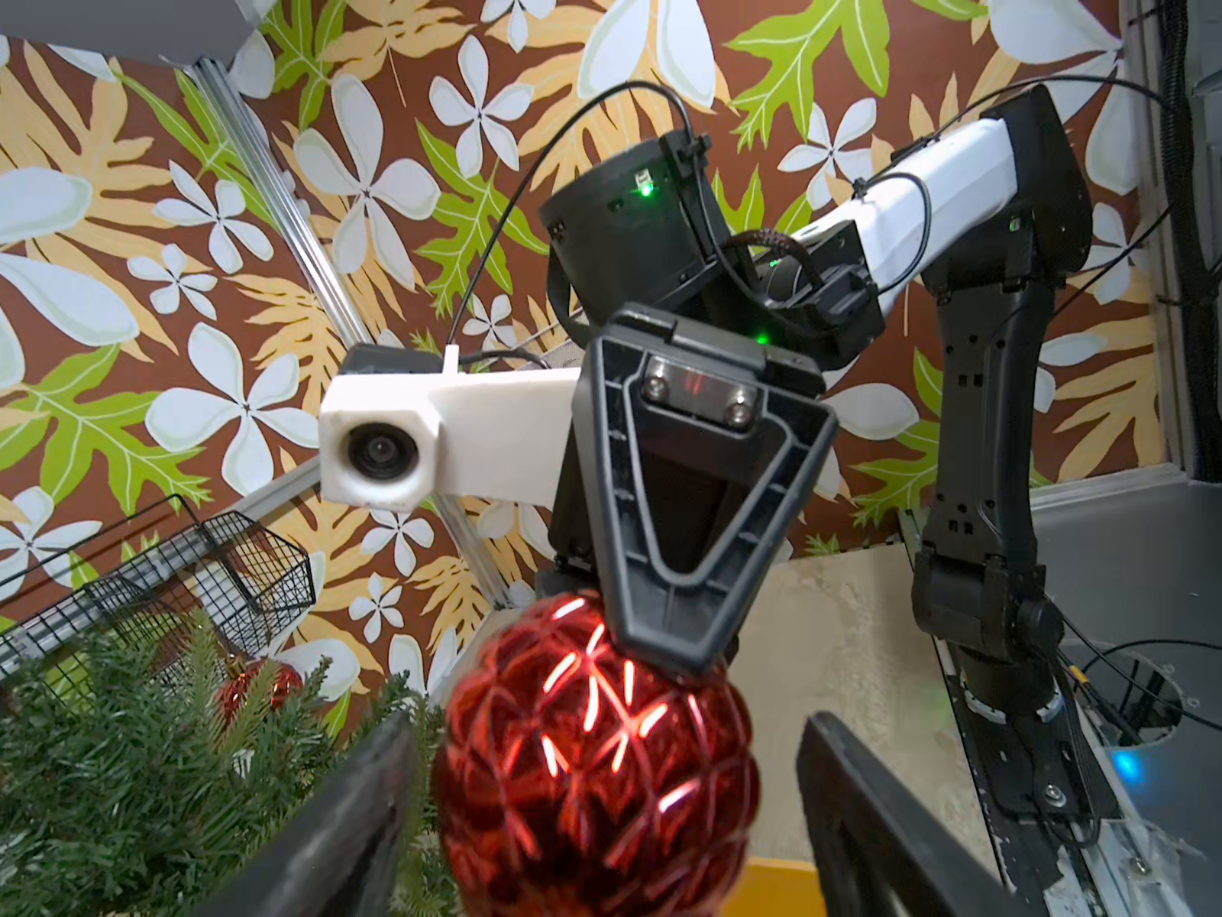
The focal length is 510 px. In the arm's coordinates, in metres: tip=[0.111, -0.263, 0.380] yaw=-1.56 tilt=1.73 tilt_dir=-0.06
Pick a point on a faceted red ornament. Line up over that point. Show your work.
Faceted red ornament: pixel (595, 766)
Going straight down, the gripper lands at: (610, 744)
Gap right in the image ≈ 0.003 m
Gap up in the image ≈ -0.015 m
Image right, in the arm's axes = (cos(yaw), sin(yaw)) = (cos(-1.56), sin(-1.56)) = (0.011, -1.000)
Image up, in the arm's axes = (-sin(yaw), cos(yaw)) = (1.000, 0.011)
Move = gap right × image right + gap up × image up = 0.003 × (0.011, -1.000) + (-0.015) × (1.000, 0.011) = (-0.015, -0.003) m
New position = tip + move = (0.111, -0.263) + (-0.015, -0.003) = (0.096, -0.266) m
Distance to move = √((-0.015)² + (-0.003)²) = 0.015 m
Lined up already (within 0.02 m)? 0.015 < 0.02, so yes
